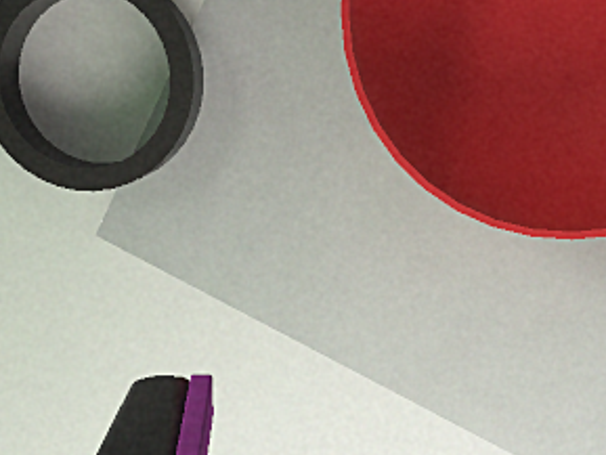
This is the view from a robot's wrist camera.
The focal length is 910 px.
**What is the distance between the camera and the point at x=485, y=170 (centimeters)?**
38.5 cm

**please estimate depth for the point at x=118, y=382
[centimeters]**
43.9 cm

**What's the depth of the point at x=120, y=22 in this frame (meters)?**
0.411 m

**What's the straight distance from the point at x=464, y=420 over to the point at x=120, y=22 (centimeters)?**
24.3 cm

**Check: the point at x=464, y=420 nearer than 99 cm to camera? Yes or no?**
yes

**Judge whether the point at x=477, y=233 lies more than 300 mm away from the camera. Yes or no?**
yes

